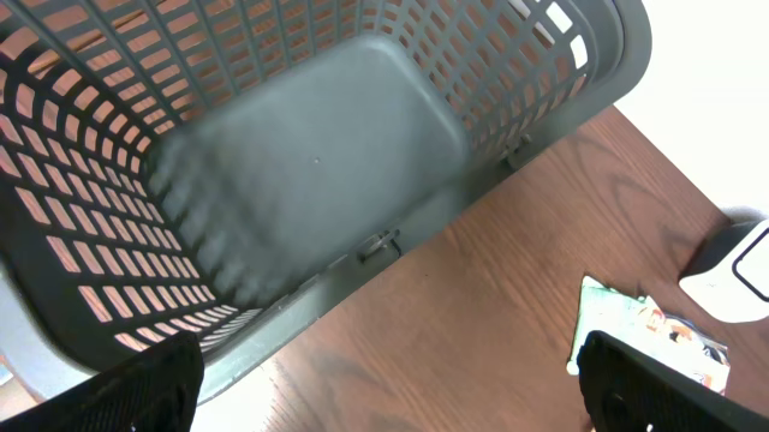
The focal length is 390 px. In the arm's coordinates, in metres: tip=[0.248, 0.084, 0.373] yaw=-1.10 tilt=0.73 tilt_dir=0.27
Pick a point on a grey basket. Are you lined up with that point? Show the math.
Grey basket: pixel (252, 142)
Spot straight below the gripper: (326, 324)
Offset right in the picture: about -0.103 m
Offset up in the picture: about 0.221 m
Picture right, in the arm's axes = (cos(yaw), sin(yaw)) = (cos(-1.10), sin(-1.10)) = (0.454, -0.891)
Picture up, in the arm's axes = (-sin(yaw), cos(yaw)) = (0.891, 0.454)
Move = offset right * picture right + offset up * picture up = -0.103 * (0.454, -0.891) + 0.221 * (0.891, 0.454) = (0.150, 0.192) m
New position = tip + move = (0.248, 0.084) + (0.150, 0.192) = (0.398, 0.276) m
Distance to move = sqrt(0.150^2 + 0.192^2) = 0.244 m
Lined up (within 0.02 m)? 0.244 >= 0.02, so no
